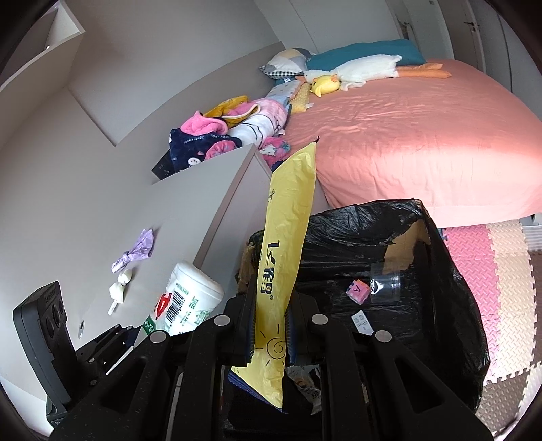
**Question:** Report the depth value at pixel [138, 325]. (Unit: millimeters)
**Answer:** Looks like 267 mm.

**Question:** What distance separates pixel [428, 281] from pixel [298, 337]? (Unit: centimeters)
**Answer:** They're about 33.8 cm apart.

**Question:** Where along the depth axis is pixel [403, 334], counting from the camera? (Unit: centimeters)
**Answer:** It's about 31.5 cm away.

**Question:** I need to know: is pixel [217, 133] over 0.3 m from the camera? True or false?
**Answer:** True.

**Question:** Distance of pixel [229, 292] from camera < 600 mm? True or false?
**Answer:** True.

